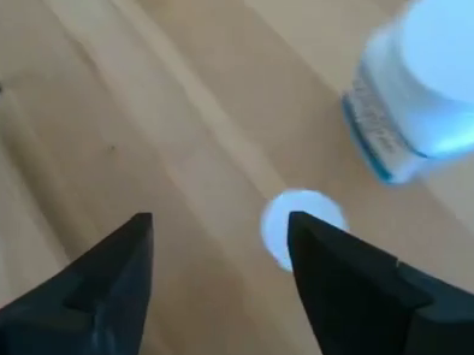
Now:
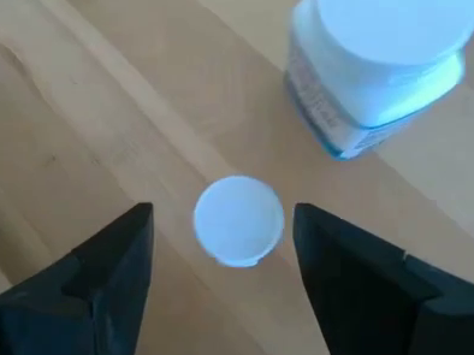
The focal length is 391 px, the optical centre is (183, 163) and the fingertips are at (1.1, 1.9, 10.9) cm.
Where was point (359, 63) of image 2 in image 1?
[430, 97]
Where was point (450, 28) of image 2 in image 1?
out of view
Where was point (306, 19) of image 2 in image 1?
[381, 52]
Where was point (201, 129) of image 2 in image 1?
[256, 141]
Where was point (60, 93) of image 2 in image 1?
[126, 91]
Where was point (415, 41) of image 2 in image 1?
out of view
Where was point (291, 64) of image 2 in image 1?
[356, 91]
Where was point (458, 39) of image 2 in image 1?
out of view
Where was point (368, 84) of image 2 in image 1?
[434, 117]
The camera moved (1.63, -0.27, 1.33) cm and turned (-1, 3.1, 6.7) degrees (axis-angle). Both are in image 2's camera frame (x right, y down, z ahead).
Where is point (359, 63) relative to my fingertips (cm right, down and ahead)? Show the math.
Match in image 1: (430, 97)
Lens distortion: small
With the camera's turn undone = (430, 97) rotated by (1, -3.1, -6.7) degrees = (393, 66)
Disparity in x = 393 - 359 = 34 px
Pixels from centre = 393 - 183 = 210 px
Depth = (focal length · move right - pixels from centre · move ahead) / disparity = (391 · 1.63 - 210 · 1.33) / 34 = (637.33 - 279.3) / 34 = 358.03 / 34 = 10.5 cm
Right of the camera = (x - centre x) · depth / focal length = (359 - 183) · 10.5 / 391 = 4.7 cm
Down from the camera = (y - centre y) · depth / focal length = (63 - 163) · 10.5 / 391 = -2.7 cm
From the fingertips = (right, down, depth) - fingertips = (4.7, -2.7, 10.5) - (1.1, 1.9, 10.9) = (3.6, -4.6, -0.4) cm
Between the fingers? no
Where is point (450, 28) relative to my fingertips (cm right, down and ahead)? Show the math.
Match in image 1: out of view, so can't triangulate
Depth by eye ≈ 9.3 cm
Right of the camera = (x - centre x) · depth / focal length = (450 - 183) · 9.3 / 391 = 6.4 cm
Down from the camera = (y - centre y) · depth / focal length = (28 - 163) · 9.3 / 391 = -3.2 cm
From the fingertips = (right, down, depth) - fingertips = (6.4, -3.2, 9.3) - (1.1, 1.9, 10.9) = (5.3, -5.1, -1.6) cm
Between the fingers? no
